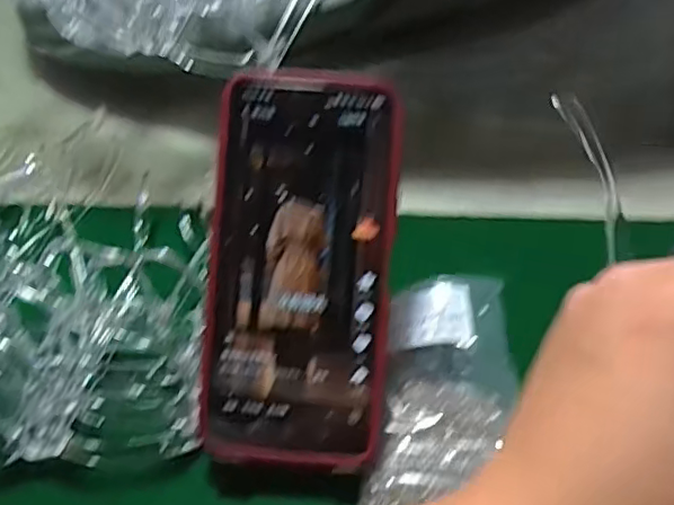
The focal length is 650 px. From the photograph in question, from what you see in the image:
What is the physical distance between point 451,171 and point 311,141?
0.170 m

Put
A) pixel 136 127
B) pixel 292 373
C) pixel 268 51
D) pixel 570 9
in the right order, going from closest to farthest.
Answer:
1. pixel 292 373
2. pixel 268 51
3. pixel 570 9
4. pixel 136 127

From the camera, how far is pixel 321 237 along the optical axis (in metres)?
0.291

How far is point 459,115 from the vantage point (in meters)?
0.455

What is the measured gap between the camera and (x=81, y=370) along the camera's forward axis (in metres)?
0.319

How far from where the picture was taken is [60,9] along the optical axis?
0.389m

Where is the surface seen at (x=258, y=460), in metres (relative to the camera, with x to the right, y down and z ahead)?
(-0.035, 0.092, 0.290)

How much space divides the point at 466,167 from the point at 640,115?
0.120 m

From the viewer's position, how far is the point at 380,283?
11.39 inches

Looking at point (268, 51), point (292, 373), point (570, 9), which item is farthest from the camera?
point (570, 9)

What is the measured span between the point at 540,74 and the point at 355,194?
211 mm

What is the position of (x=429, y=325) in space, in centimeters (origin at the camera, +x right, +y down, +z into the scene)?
(4.6, 3.6, 32.1)

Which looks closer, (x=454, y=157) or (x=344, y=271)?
(x=344, y=271)

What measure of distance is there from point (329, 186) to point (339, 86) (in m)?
0.045

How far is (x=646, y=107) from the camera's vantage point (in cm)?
43.3

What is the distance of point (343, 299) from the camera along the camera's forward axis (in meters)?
0.290

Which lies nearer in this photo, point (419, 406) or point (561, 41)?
point (419, 406)

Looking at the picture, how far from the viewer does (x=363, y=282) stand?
0.289 m

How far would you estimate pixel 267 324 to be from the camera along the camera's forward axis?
29.1 centimetres

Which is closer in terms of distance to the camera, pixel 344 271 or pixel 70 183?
pixel 344 271

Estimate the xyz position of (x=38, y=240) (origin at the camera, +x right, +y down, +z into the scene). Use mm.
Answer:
(-178, -7, 390)

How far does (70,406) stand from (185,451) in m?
0.059
